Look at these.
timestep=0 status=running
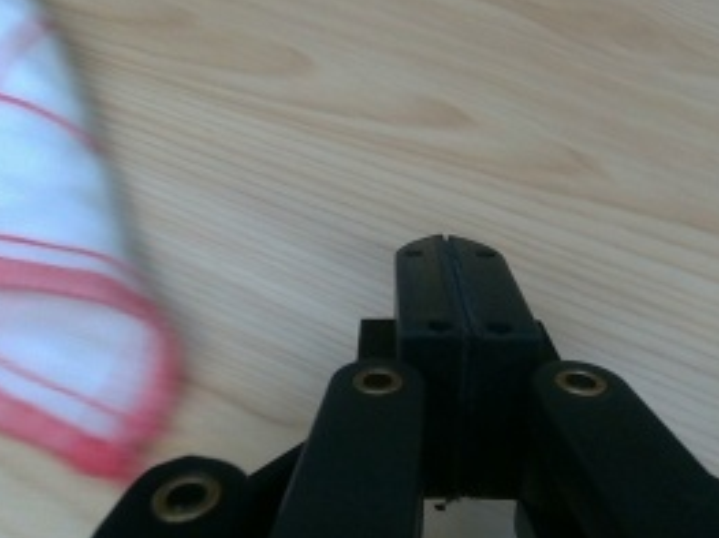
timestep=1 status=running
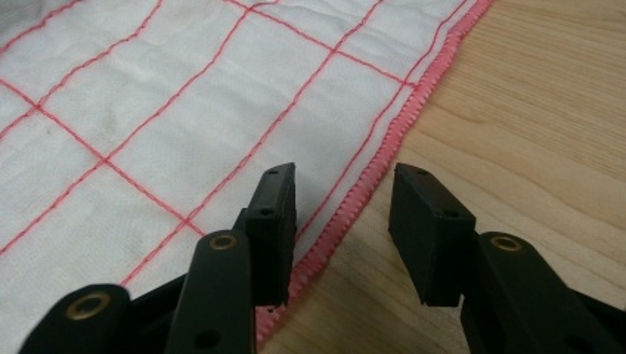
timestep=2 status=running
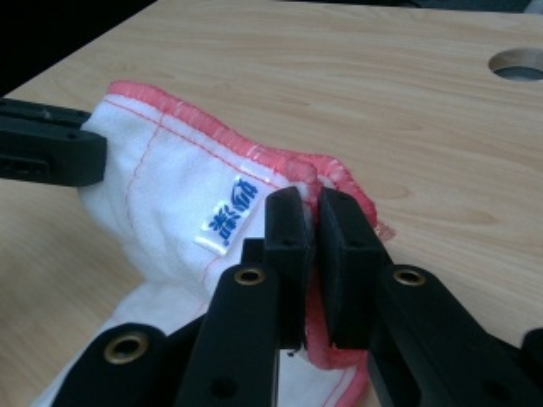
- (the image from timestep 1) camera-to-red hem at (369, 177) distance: 5 in.
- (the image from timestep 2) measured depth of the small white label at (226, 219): 5 in.
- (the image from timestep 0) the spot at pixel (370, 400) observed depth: 3 in.
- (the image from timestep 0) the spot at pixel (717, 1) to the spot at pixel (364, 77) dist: 5 in.
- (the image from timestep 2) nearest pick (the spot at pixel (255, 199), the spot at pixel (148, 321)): The spot at pixel (255, 199).
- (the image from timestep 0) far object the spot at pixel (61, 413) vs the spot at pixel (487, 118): The spot at pixel (487, 118).
